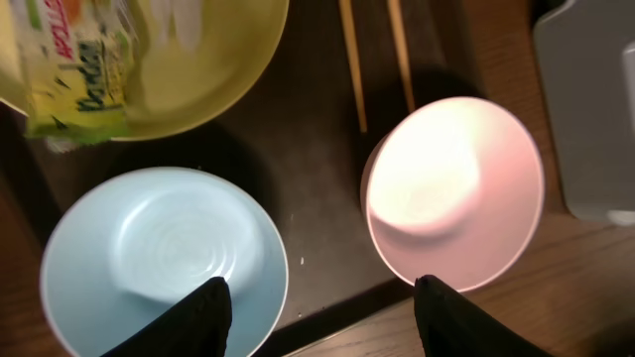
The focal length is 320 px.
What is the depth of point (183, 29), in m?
0.197
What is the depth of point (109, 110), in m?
0.179
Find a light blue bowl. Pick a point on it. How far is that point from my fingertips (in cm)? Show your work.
Where the fingertips would meet: at (316, 293), depth ≈ 9.5 cm
Light blue bowl: at (166, 229), depth ≈ 20.7 cm
Forward = object depth - fingertip depth = 20.7 - 9.5 = 11.2 cm
Right of the fingertips ≈ -9.8 cm
Down from the fingertips ≈ -0.1 cm
Straight-line distance = sqrt(forward^2 + right^2 + down^2) = sqrt(11.2^2 + (-9.8)^2 + (-0.1)^2) = 14.9 cm
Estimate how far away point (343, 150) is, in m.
0.227
